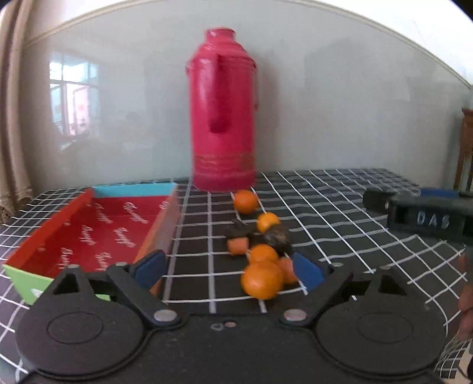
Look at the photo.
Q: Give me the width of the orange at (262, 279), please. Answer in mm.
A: approx. 39 millimetres
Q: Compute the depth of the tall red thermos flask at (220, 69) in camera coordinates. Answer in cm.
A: approx. 36.3 centimetres
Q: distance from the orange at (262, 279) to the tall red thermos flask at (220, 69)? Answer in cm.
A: approx. 36.4 centimetres
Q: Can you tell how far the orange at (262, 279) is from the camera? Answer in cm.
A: approx. 18.7 centimetres
